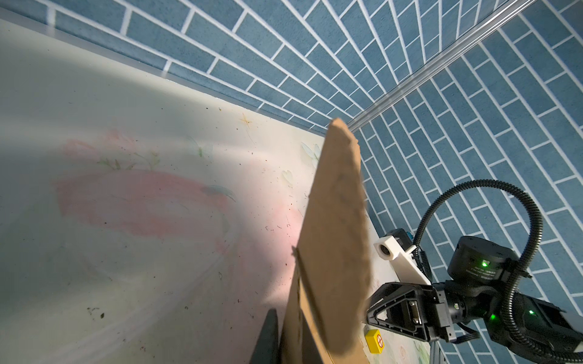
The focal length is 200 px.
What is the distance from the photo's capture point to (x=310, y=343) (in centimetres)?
6.8

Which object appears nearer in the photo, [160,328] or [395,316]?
[160,328]

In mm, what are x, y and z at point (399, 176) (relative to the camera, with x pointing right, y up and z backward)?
(410, 73, -720)

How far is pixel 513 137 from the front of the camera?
0.552 meters

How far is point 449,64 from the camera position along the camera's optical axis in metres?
0.619

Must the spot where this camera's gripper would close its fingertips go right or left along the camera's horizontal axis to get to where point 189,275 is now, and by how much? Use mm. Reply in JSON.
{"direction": "left", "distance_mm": 101}

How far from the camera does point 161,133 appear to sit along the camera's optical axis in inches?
10.54

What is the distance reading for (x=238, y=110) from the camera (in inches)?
16.12

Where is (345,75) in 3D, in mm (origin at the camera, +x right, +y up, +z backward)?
(159, 296, -526)

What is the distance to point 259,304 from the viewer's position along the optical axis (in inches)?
10.52

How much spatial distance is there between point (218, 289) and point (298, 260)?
18.2cm

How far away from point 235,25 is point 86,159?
0.272 metres

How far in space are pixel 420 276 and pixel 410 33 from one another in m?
0.511

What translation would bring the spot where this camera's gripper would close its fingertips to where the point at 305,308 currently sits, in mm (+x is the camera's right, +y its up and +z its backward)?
(9, 12, 16)

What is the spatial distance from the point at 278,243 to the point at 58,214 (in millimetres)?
253

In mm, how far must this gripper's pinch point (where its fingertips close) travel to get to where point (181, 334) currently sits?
155

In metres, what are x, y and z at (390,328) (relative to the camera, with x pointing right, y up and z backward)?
(0.153, -0.173, -0.292)

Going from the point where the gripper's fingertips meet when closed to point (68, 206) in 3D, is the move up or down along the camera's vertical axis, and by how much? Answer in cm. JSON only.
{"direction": "up", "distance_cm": 4.6}

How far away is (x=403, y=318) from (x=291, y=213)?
235mm

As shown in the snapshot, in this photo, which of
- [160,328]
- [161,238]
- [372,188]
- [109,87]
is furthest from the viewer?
[372,188]

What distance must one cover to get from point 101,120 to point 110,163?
2.01 inches

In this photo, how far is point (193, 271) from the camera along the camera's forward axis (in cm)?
22.6

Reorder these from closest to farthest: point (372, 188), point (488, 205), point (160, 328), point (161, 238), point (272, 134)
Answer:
point (160, 328), point (161, 238), point (272, 134), point (488, 205), point (372, 188)

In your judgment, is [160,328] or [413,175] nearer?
[160,328]

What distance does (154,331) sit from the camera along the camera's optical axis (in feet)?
0.595

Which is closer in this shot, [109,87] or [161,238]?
[161,238]

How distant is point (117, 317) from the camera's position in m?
0.168
